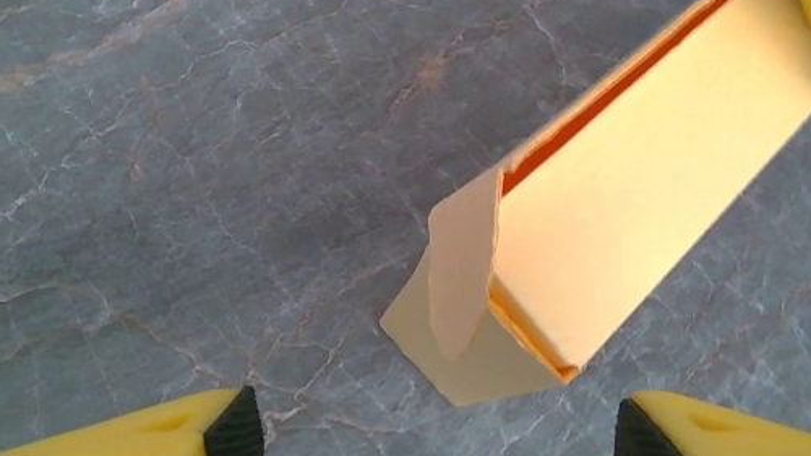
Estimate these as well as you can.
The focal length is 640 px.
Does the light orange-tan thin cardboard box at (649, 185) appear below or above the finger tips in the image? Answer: above
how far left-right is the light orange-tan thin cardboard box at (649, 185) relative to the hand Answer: right by 0.049 m
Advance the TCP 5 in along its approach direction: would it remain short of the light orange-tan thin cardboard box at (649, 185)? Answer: no
